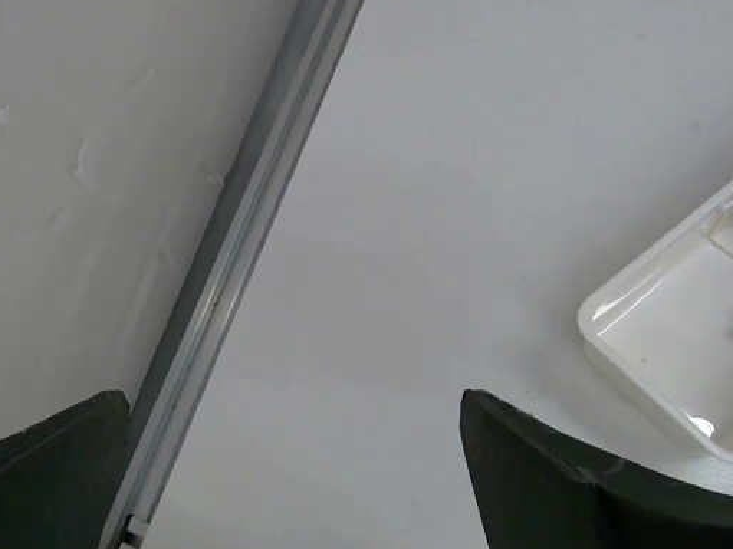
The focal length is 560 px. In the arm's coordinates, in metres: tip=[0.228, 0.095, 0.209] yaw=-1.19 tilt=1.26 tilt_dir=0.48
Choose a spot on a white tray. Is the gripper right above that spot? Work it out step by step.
White tray: pixel (660, 326)
Spot straight below the gripper: (403, 481)
Offset right in the image: about 0.149 m
Offset up in the image: about 0.078 m
Image right, in the arm's axes = (cos(yaw), sin(yaw)) = (cos(-1.19), sin(-1.19)) = (0.372, -0.928)
Image up, in the arm's axes = (-sin(yaw), cos(yaw)) = (0.928, 0.372)
Move = offset right * image right + offset up * image up = 0.149 * (0.372, -0.928) + 0.078 * (0.928, 0.372) = (0.128, -0.109) m
New position = tip + move = (0.228, 0.095) + (0.128, -0.109) = (0.356, -0.014) m
Distance to move = sqrt(0.128^2 + (-0.109)^2) = 0.168 m
Lined up (within 0.02 m)? 0.168 >= 0.02, so no
